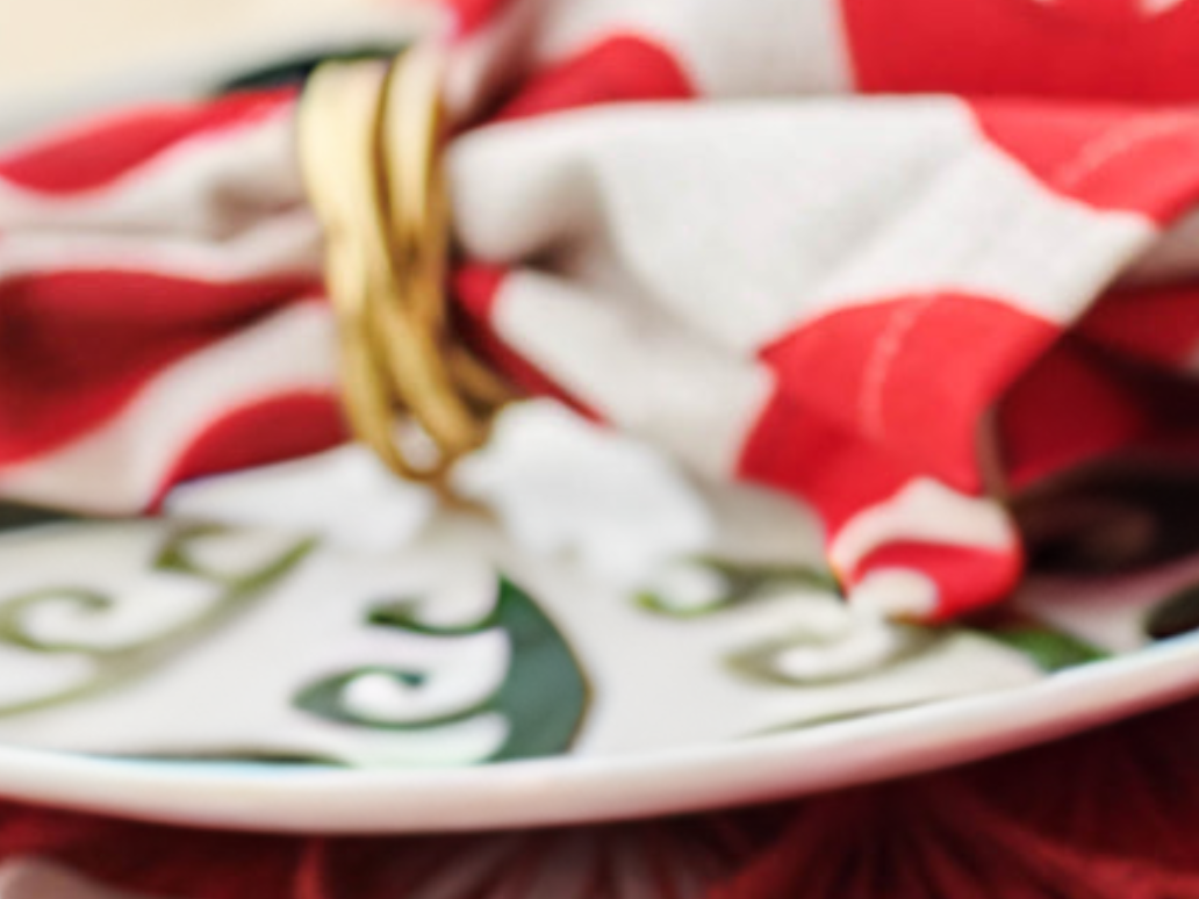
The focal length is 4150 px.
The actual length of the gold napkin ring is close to 53 mm.
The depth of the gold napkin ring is 526 mm.
